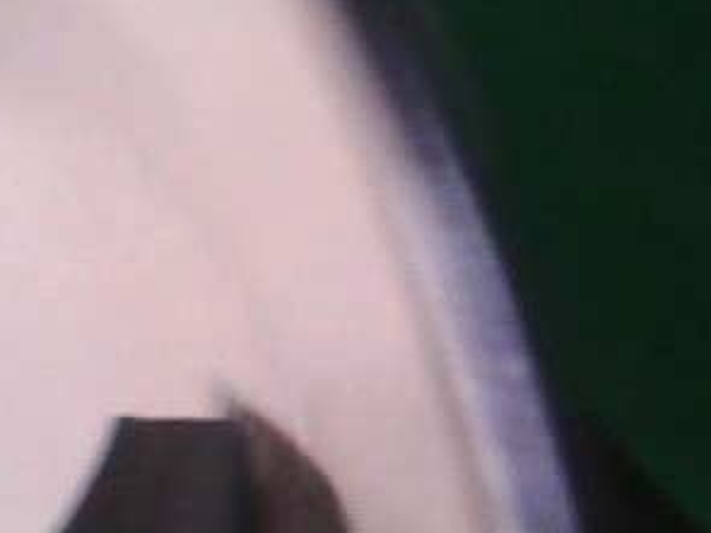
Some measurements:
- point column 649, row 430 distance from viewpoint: 16.4 centimetres
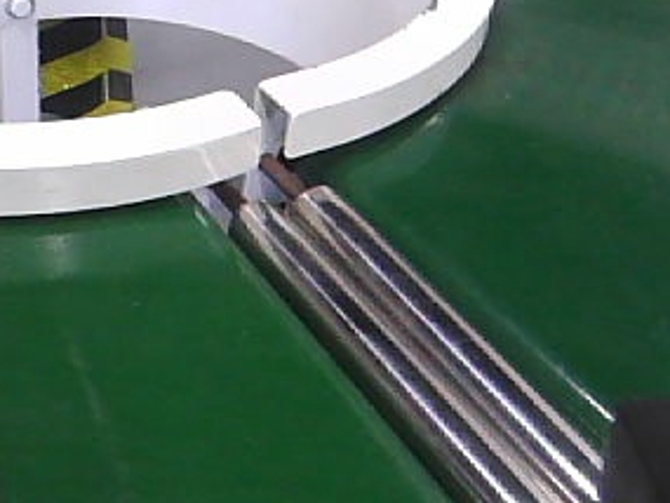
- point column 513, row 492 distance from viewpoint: 51.7 centimetres
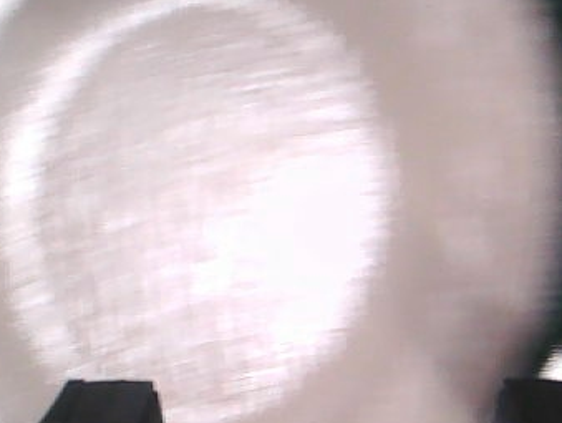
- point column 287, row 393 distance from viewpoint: 20.7 centimetres
